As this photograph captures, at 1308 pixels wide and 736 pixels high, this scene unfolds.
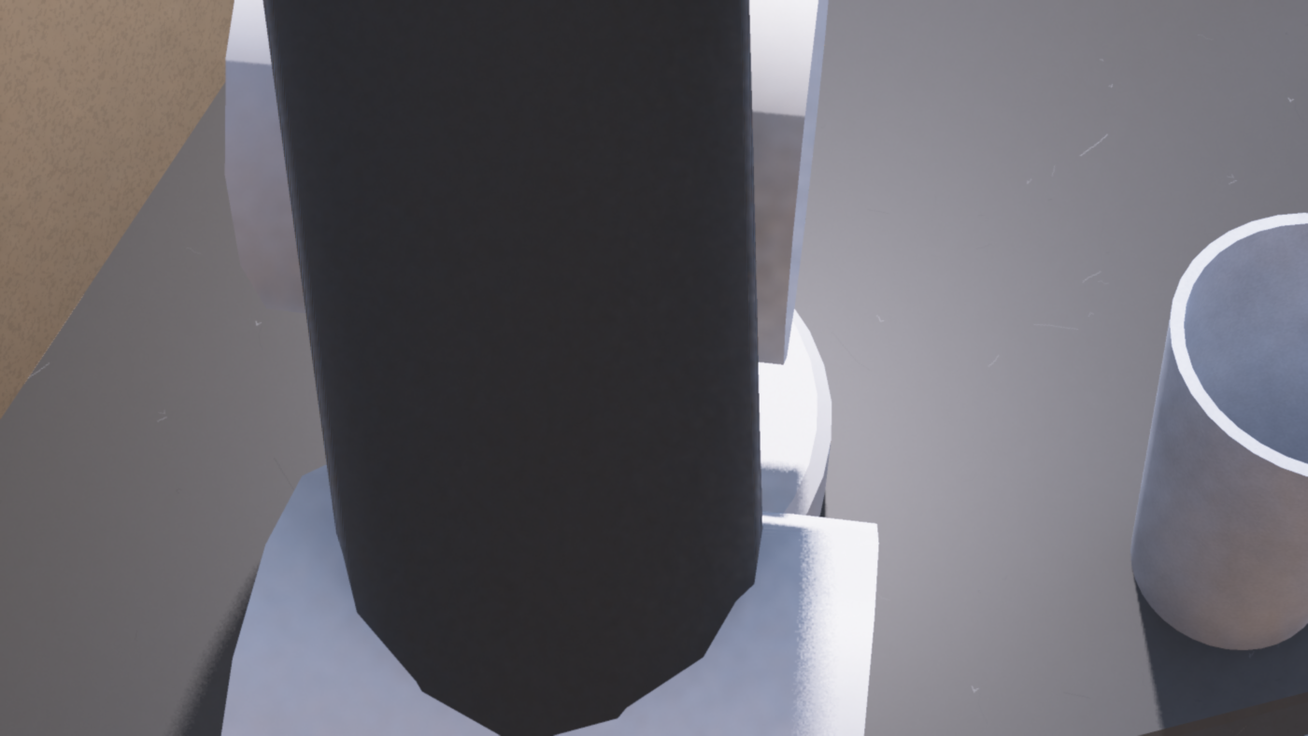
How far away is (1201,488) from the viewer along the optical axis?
1.450ft

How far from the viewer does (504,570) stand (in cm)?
31.2

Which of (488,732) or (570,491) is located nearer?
(570,491)

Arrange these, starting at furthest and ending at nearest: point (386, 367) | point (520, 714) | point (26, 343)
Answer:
point (26, 343), point (520, 714), point (386, 367)

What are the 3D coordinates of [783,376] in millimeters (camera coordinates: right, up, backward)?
(34, -2, -509)

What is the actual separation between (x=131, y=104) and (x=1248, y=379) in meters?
0.323

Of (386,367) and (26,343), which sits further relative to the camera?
(26,343)

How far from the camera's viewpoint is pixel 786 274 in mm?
365

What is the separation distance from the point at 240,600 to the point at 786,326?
0.203 meters

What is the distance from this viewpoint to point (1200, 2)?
0.628 m

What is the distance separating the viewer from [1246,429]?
1.660 feet

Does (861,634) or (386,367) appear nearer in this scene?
(386,367)

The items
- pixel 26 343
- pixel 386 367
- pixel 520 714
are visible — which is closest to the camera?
pixel 386 367

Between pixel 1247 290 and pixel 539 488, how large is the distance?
0.745ft

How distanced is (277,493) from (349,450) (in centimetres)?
22.1

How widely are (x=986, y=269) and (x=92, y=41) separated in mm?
264

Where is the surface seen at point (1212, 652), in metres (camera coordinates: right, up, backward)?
(0.145, -0.074, -0.501)

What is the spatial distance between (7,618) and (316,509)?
0.196m

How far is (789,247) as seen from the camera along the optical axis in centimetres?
36.1

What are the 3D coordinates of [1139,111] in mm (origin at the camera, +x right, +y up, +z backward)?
(152, 80, -603)

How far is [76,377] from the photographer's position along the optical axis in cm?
55.4

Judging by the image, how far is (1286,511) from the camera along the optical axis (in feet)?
1.397

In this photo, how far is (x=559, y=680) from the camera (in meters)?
0.322
